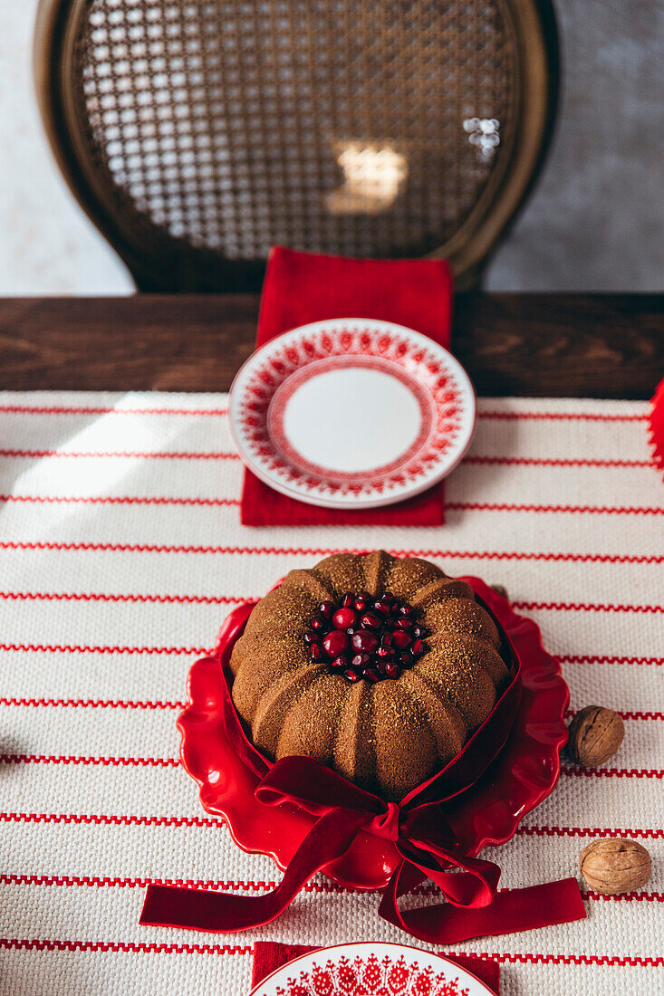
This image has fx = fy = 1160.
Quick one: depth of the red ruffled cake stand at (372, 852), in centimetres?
I'd say 67.5 centimetres.
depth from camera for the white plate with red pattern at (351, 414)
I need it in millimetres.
Maybe 917 millimetres.
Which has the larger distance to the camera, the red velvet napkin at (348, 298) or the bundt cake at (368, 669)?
The red velvet napkin is further.
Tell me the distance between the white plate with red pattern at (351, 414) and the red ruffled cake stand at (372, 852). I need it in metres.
Just about 0.364 metres.
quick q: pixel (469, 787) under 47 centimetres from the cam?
No
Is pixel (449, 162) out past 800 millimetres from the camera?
Yes
